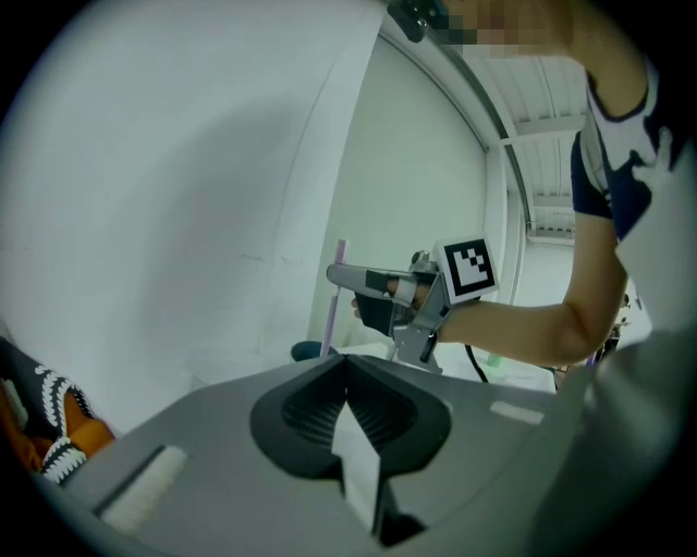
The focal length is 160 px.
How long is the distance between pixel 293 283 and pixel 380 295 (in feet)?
0.648

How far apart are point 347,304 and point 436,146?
1013mm

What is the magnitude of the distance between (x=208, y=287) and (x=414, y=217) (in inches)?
31.09

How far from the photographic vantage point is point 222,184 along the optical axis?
22.2cm

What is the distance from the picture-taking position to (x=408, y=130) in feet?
2.019

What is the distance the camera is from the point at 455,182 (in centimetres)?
88.6

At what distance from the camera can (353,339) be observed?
0.628 metres

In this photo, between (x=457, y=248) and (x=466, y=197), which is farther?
(x=466, y=197)

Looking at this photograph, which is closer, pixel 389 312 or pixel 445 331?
pixel 445 331

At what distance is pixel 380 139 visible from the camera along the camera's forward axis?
0.548 metres

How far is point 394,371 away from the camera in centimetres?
7.9

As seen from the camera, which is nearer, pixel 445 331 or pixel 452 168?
pixel 445 331

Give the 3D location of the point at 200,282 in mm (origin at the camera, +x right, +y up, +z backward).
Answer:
(-253, -9, -231)

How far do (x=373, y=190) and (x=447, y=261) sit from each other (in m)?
0.523

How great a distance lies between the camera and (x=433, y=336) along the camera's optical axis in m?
0.176

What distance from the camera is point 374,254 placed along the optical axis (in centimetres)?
61.9

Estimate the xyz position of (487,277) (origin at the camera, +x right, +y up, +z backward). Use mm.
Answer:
(145, -1, -140)

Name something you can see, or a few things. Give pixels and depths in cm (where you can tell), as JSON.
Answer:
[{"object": "toothbrush", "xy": [329, 321]}, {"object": "dark blue cup", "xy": [307, 351], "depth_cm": 26.4}]
